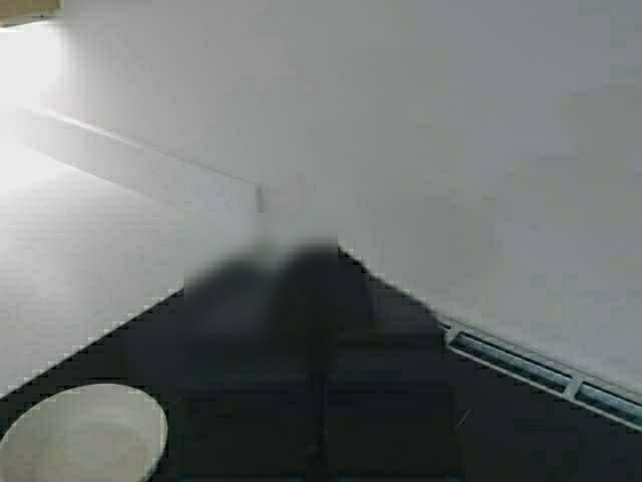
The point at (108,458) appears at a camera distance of 723 mm.
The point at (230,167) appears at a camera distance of 1125 mm.
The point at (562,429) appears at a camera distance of 745 mm.
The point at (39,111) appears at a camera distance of 1431 mm.
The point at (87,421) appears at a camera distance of 775 mm.
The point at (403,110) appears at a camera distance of 852 mm.
